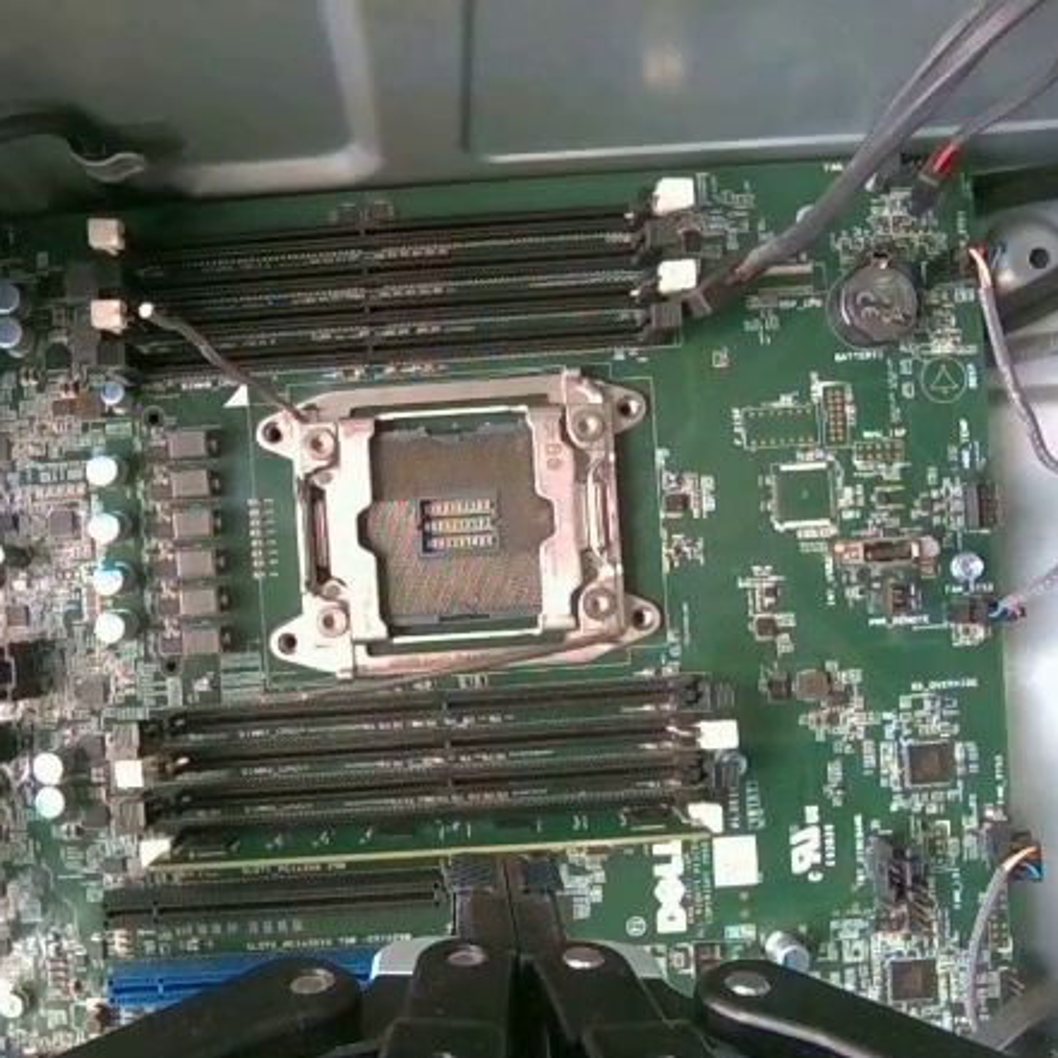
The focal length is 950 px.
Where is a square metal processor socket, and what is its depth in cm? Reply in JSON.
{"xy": [464, 529], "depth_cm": 25.4}
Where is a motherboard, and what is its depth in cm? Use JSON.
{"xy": [812, 603], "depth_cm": 25.6}
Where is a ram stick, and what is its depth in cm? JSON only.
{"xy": [404, 838], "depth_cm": 25.7}
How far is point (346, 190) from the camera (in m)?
0.256
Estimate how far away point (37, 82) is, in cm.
20.5
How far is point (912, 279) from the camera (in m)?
0.250
